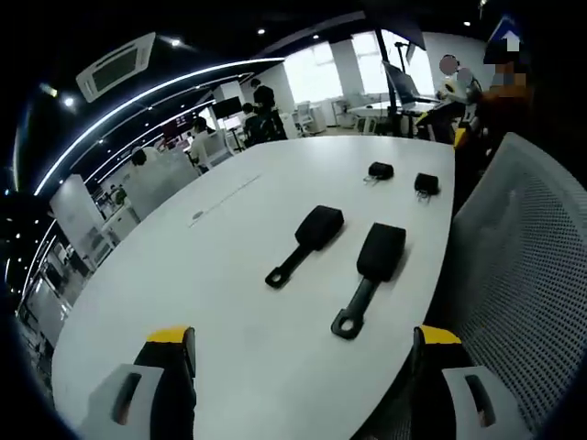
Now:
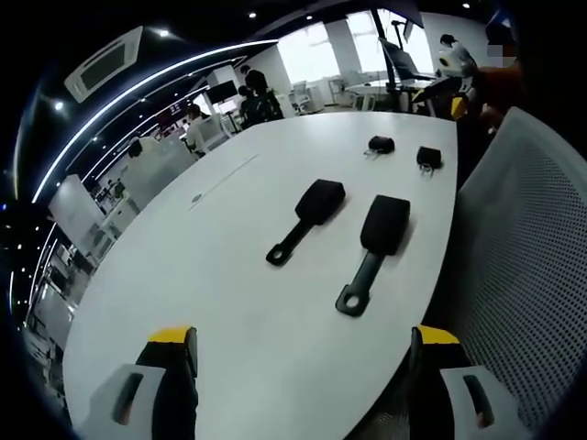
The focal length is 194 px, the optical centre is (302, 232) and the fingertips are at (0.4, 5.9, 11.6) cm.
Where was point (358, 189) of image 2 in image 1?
[356, 216]
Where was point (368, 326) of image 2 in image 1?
[361, 349]
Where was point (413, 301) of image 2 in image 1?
[405, 324]
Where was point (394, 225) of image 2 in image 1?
[390, 253]
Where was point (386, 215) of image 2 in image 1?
[382, 243]
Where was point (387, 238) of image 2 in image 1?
[382, 265]
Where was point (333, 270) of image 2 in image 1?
[329, 295]
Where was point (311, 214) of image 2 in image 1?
[310, 239]
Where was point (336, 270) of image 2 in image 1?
[332, 295]
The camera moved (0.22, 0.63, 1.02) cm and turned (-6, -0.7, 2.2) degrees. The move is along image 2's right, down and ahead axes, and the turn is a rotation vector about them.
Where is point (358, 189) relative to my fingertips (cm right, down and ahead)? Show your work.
Same point in image 1: (356, 216)
Lens distortion: small
With the camera's turn undone = (356, 216) rotated by (6, 0.7, -2.2) degrees = (358, 193)
Disparity in y = 193 - 189 = 4 px, too small to triangulate
Depth ≈ 31.2 cm
Right of the camera ≈ 9.4 cm
Down from the camera ≈ -7.2 cm
Offset = (right, down, depth) - fingertips = (9.4, -7.2, 31.2) - (0.4, 5.9, 11.6) = (9.0, -13.1, 19.6) cm
Is that point where the fingertips would close? no
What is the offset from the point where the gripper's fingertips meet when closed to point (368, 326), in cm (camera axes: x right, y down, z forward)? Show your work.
Same point in image 1: (361, 349)
Lens distortion: too large to triangulate
Depth ≈ 16.9 cm
Right of the camera ≈ 6.6 cm
Down from the camera ≈ 9.4 cm
Offset = (right, down, depth) - fingertips = (6.6, 9.4, 16.9) - (0.4, 5.9, 11.6) = (6.2, 3.5, 5.3) cm
Is that point where the fingertips would close? no
